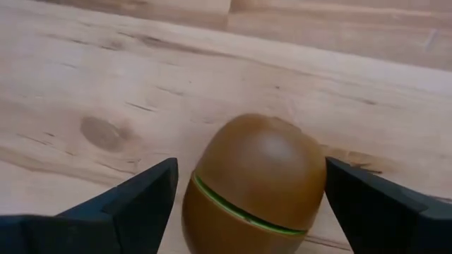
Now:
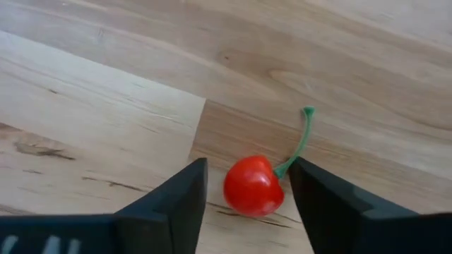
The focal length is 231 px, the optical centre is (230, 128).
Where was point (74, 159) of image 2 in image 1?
[382, 172]
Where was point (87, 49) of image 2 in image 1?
[416, 56]
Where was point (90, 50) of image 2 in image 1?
[418, 57]
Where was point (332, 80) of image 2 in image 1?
out of view
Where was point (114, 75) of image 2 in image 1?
[444, 78]
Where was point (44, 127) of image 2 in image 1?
[353, 140]
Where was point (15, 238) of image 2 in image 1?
on the gripper
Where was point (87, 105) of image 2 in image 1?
[407, 112]
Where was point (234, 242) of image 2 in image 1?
out of view
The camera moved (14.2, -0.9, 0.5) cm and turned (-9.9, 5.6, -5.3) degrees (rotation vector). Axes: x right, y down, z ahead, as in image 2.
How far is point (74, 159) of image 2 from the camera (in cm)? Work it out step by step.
Match in image 1: (382, 172)
Lens distortion: small
With the camera's turn undone = (382, 172) rotated by (9.9, -5.6, 5.3) degrees = (346, 142)
Disparity in x = 346 − 74 = 272 px
Pixels from centre = 346 − 230 = 116 px
Depth = (focal length × move right − pixels from centre × move ahead) / disparity = (231 × 14.2 − 116 × 0.5) / 272 = (3280.2 − 58) / 272 = 3222.2 / 272 = 11.8 cm
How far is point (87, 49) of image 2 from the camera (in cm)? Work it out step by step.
Match in image 1: (416, 56)
Lens distortion: small
With the camera's turn undone = (416, 56) rotated by (9.9, -5.6, 5.3) degrees = (399, 33)
Disparity in x = 399 − 87 = 312 px
Pixels from centre = 399 − 230 = 169 px
Depth = (focal length × move right − pixels from centre × move ahead) / disparity = (231 × 14.2 − 169 × 0.5) / 312 = (3280.2 − 84.5) / 312 = 3195.7 / 312 = 10.2 cm
